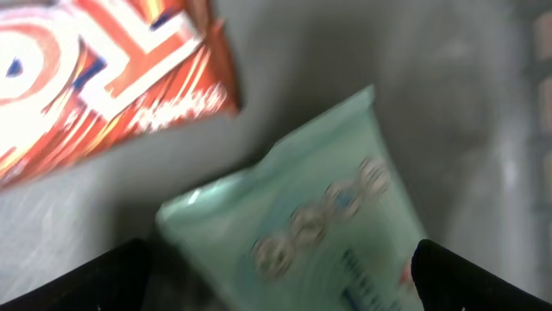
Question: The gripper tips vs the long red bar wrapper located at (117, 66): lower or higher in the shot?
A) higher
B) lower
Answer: B)

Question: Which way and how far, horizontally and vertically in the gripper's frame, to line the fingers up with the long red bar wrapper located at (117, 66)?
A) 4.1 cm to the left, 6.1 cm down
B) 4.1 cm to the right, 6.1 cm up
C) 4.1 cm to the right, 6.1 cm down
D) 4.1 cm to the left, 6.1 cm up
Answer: D)

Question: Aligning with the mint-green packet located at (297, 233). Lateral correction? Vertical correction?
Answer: 0.8 cm to the right, 0.7 cm up

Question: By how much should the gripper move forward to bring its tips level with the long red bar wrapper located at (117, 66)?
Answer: 0.5 cm

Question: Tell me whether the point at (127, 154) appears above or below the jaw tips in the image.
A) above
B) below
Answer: A)

